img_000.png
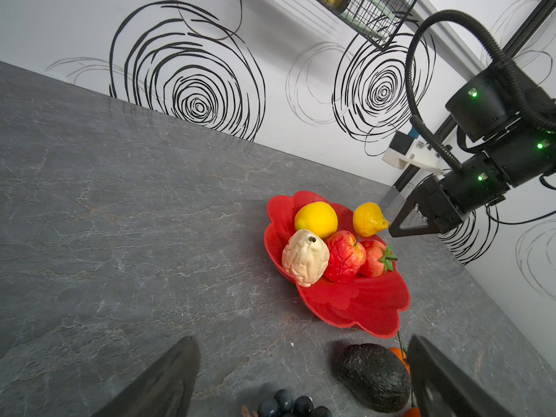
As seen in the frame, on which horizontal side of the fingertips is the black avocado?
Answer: right
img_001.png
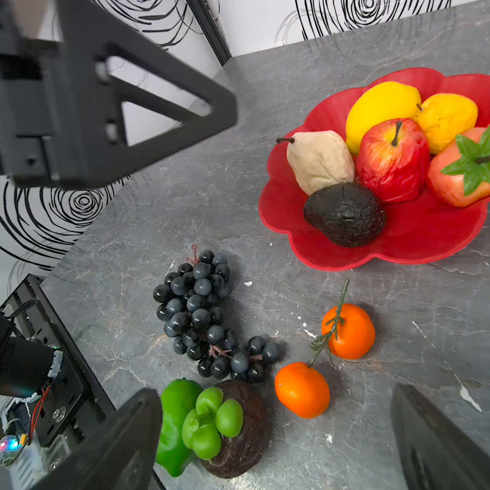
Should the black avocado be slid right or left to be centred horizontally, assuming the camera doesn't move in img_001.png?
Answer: left
